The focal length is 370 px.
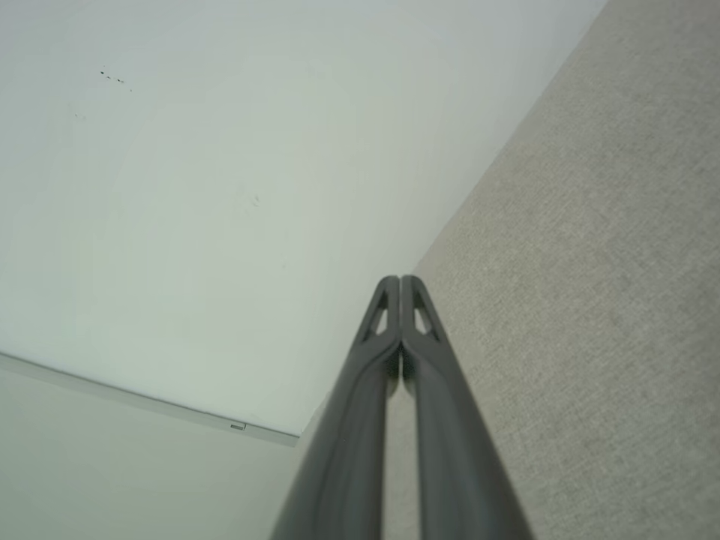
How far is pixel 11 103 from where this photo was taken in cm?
60.1

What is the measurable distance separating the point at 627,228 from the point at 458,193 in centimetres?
44.8

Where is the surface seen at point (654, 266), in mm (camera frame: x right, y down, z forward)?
(140, -2, 161)

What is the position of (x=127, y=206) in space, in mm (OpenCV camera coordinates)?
(-413, -114, 690)

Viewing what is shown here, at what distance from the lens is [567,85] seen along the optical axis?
0.294 meters

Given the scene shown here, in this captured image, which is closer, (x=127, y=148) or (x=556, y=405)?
(x=556, y=405)

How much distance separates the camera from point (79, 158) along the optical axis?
0.647 meters

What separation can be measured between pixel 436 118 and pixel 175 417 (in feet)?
3.282

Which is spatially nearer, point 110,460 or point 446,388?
point 446,388

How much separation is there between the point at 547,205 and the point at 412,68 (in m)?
0.369

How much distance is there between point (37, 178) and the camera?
673 millimetres

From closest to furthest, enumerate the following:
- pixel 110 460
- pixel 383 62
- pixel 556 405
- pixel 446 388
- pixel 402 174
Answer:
pixel 446 388
pixel 556 405
pixel 383 62
pixel 402 174
pixel 110 460

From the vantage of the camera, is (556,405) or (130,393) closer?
(556,405)

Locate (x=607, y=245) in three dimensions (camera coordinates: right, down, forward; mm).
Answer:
(136, -14, 190)

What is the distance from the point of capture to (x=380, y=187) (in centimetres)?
62.4

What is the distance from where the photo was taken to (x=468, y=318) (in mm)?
288

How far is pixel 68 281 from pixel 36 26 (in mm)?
475

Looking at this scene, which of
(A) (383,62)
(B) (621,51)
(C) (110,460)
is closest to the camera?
(B) (621,51)

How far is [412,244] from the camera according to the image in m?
0.682

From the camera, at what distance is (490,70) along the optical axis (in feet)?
1.676

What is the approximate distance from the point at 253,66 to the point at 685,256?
0.572 meters

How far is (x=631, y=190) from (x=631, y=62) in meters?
0.111

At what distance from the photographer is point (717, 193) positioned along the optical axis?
145 mm
